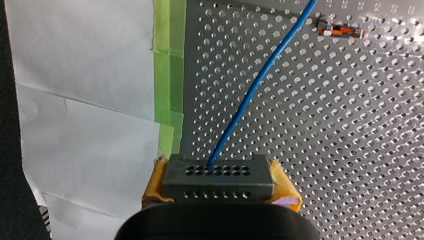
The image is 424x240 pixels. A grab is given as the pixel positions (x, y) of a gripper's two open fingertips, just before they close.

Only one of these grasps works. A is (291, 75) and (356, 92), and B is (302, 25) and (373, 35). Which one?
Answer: B

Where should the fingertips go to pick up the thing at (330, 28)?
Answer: [[333, 45], [342, 13]]

